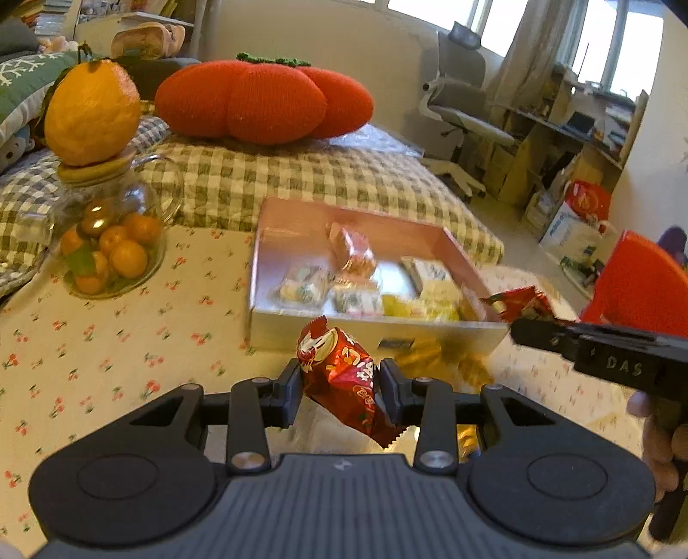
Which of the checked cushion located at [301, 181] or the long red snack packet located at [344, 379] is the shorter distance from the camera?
The long red snack packet.
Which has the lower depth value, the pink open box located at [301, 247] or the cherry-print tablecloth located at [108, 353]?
The cherry-print tablecloth, by the look of it.
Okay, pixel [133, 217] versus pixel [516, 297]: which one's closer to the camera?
Pixel [516, 297] is the nearer one.
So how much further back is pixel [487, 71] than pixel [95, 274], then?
Depth difference is 147.9 centimetres.
